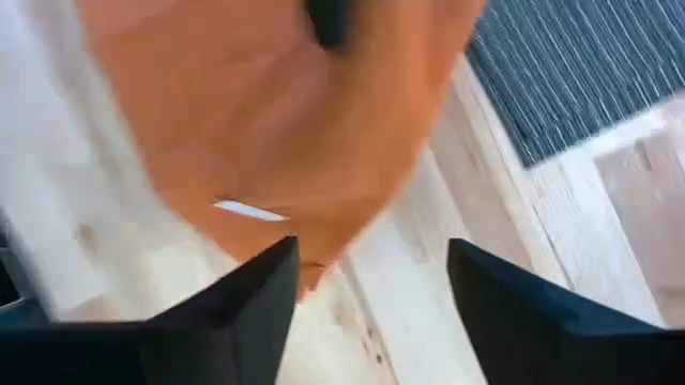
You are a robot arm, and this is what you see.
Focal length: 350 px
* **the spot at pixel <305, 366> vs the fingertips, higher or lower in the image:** Lower.
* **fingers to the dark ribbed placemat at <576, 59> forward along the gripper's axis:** 12.9 cm.
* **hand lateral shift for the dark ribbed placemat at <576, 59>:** Right by 13.1 cm.
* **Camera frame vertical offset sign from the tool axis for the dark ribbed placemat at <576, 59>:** Up.
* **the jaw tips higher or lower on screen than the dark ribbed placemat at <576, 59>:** Lower.
